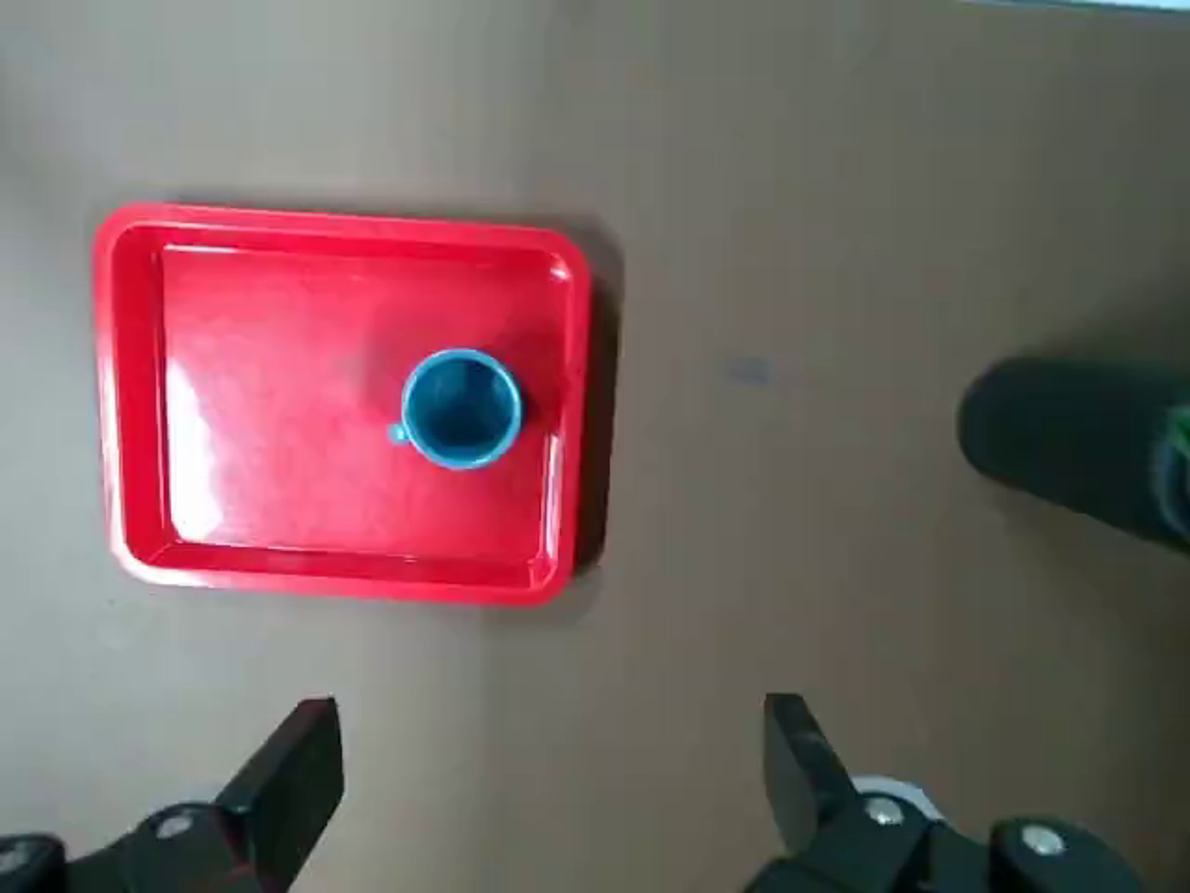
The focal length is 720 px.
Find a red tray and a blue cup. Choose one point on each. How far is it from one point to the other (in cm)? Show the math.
Red tray: pixel (263, 335), depth ≈ 51.3 cm
Blue cup: pixel (460, 400), depth ≈ 51.8 cm
Offset across the image ≈ 14.8 cm
Depth offset = 51.8 - 51.3 = 0.5 cm
Total distance = √(offset across the image² + depth offset²) = √(14.8² + 0.5²) = 14.8 cm
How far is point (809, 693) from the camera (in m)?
0.565
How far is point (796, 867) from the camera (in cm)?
7.9
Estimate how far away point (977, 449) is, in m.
0.514
